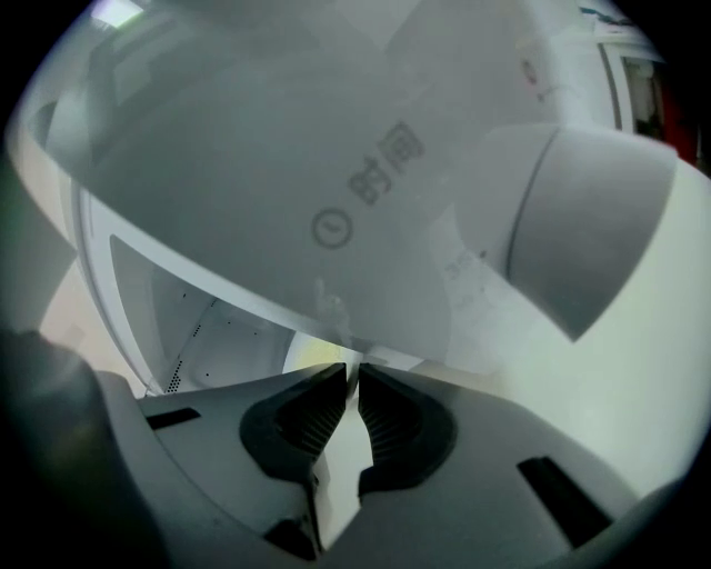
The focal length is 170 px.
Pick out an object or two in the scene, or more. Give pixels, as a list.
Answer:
- round knob (589, 239)

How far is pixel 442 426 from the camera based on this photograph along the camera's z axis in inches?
1.78

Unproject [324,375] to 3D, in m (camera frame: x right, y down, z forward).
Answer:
(-0.017, 0.051, 0.088)

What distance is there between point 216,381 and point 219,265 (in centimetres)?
30.8

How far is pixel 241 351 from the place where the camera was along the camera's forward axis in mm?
300

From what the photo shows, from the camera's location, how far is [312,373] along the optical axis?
0.088m

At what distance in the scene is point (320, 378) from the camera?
83mm

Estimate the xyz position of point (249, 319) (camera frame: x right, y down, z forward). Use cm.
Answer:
(-25.0, 8.4, 36.0)

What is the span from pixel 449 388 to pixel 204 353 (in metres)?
0.371

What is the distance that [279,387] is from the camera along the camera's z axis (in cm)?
7.0

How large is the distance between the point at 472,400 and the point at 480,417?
1.1cm

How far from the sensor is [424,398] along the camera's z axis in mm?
63

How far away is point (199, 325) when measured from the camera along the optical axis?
0.257 meters

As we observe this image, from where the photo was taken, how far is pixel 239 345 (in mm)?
307
